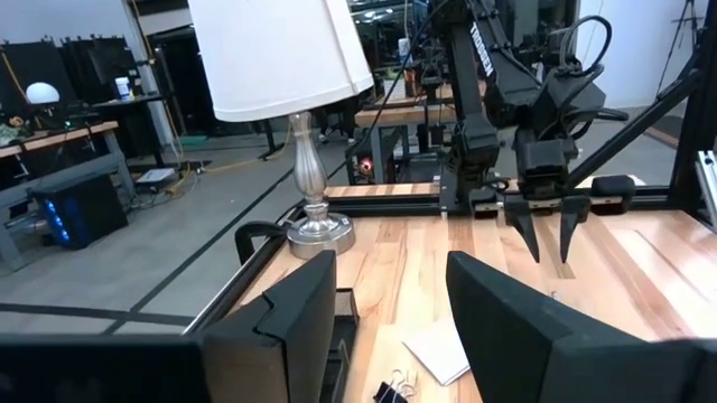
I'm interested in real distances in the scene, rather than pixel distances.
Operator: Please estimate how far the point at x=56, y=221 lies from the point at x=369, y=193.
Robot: ~3270 mm.
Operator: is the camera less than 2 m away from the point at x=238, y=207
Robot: No.
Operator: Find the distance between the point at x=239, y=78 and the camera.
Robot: ~502 mm.
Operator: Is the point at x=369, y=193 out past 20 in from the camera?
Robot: Yes.
